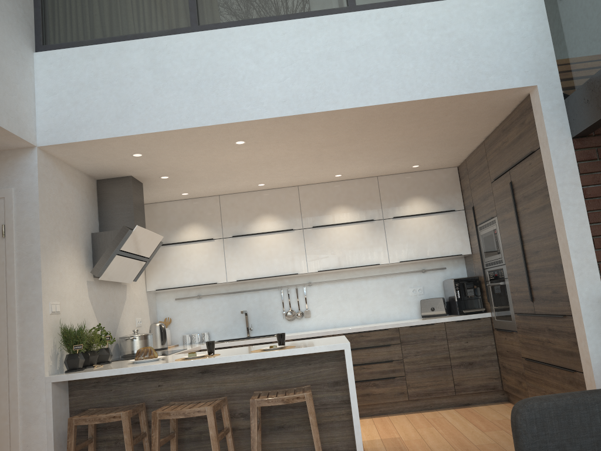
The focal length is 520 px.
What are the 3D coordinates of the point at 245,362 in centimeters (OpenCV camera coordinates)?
(-38, 93, 354)

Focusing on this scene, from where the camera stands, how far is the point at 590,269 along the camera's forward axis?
3.32 m

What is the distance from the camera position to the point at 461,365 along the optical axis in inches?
197

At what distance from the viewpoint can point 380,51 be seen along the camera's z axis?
3.61m

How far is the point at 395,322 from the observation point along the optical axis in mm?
5243

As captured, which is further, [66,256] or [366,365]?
[366,365]

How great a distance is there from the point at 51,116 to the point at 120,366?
5.88 feet

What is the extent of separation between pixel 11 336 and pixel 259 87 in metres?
2.33

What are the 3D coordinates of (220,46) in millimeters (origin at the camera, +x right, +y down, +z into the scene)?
(-559, -1256, 3658)

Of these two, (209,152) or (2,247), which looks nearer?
(2,247)

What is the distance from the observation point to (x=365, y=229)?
5516 millimetres

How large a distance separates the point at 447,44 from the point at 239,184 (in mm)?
2477

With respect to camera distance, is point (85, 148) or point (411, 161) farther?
point (411, 161)

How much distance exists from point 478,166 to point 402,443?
8.44 ft

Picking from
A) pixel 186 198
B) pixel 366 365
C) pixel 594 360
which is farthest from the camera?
pixel 186 198

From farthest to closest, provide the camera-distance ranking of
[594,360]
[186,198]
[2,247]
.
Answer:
[186,198] → [2,247] → [594,360]

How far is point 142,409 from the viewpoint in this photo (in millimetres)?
3409

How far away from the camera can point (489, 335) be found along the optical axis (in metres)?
5.04

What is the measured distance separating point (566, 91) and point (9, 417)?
13.9ft

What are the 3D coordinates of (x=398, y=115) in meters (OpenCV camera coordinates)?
(0.72, -0.80, 3.81)

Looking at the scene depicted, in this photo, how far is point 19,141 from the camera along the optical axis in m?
3.47

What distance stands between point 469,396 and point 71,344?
11.8ft

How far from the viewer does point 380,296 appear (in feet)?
18.8
